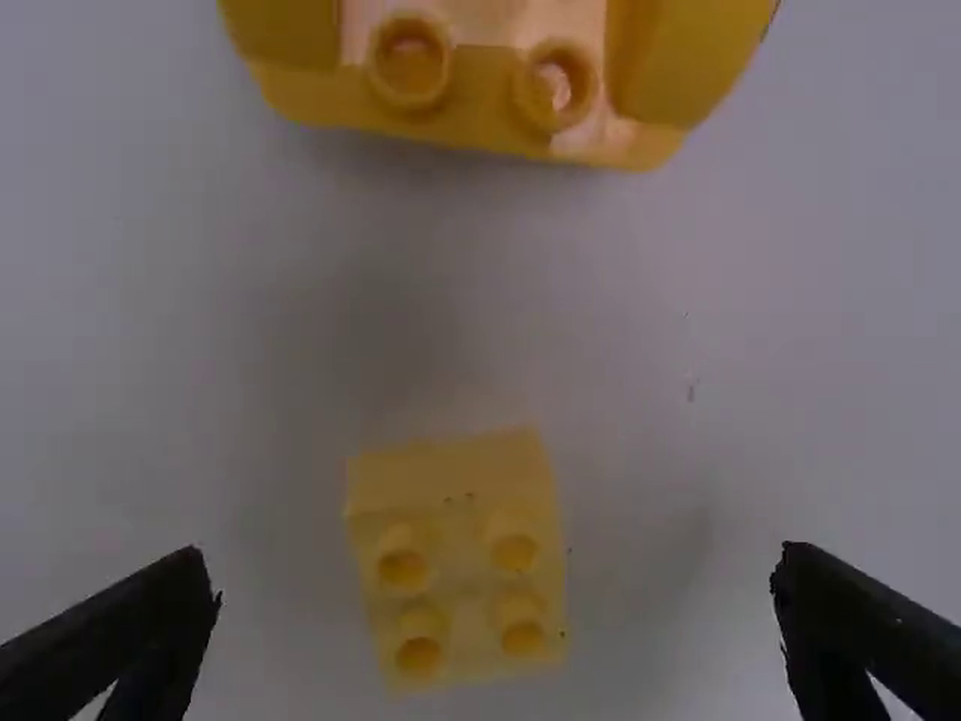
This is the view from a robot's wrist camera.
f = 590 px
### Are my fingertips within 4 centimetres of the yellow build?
no

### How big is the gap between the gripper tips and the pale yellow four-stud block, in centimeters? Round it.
I estimate 1 centimetre.

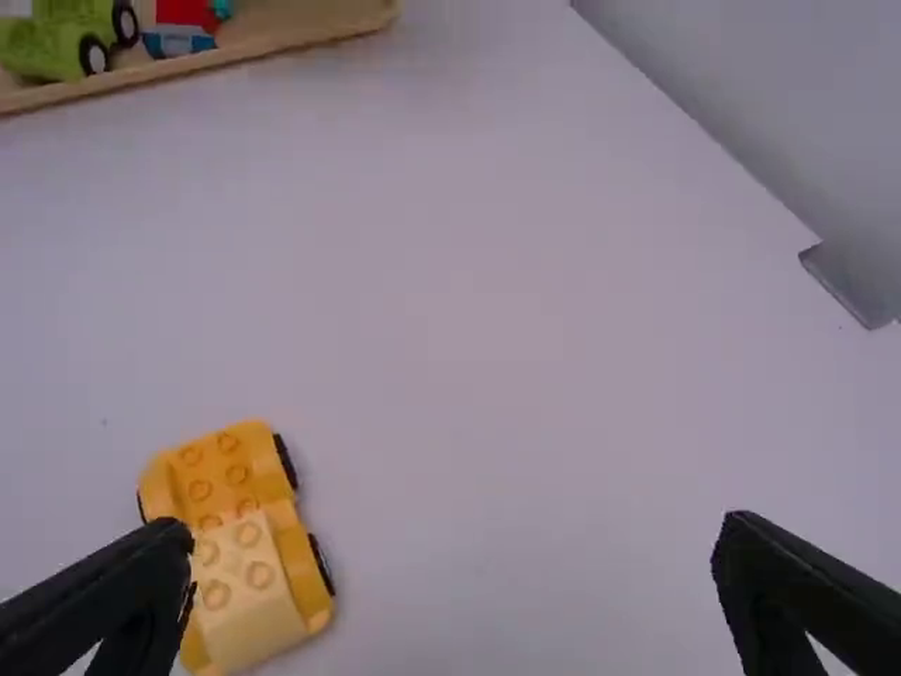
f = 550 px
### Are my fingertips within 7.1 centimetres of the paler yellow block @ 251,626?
no

